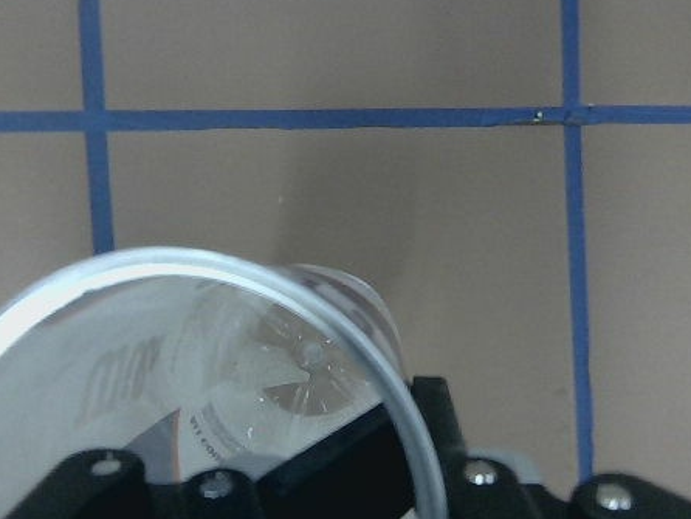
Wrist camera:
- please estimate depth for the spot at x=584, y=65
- 38.7cm.
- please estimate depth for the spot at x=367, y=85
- 36.5cm.
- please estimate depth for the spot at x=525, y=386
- 37.3cm.
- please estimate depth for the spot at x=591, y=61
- 38.8cm.
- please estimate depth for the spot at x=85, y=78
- 34.3cm.
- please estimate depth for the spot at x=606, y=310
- 38.4cm.
